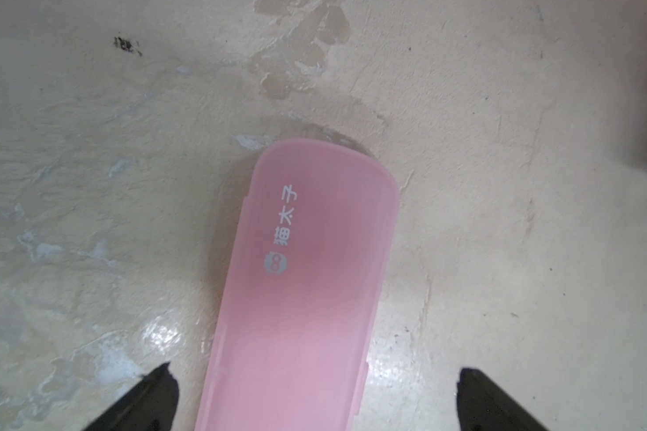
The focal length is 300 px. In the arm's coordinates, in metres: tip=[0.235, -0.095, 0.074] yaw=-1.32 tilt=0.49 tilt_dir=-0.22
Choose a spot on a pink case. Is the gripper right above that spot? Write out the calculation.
Pink case: at (287, 369)
Going straight down, the gripper lands at: (300, 328)
Error right in the image ≈ -0.005 m
Error up in the image ≈ -0.017 m
Image right, in the arm's axes = (cos(yaw), sin(yaw)) = (cos(-1.32), sin(-1.32)) = (0.248, -0.969)
Image up, in the arm's axes = (-sin(yaw), cos(yaw)) = (0.969, 0.248)
Move = error right * image right + error up * image up = -0.005 * (0.248, -0.969) + (-0.017) * (0.969, 0.248) = (-0.018, 0.001) m
Target = tip + move = (0.235, -0.095) + (-0.018, 0.001) = (0.217, -0.094) m
Distance to move = sqrt((-0.018)^2 + 0.001^2) = 0.018 m
Lined up (within 0.02 m)? 0.018 < 0.02, so yes
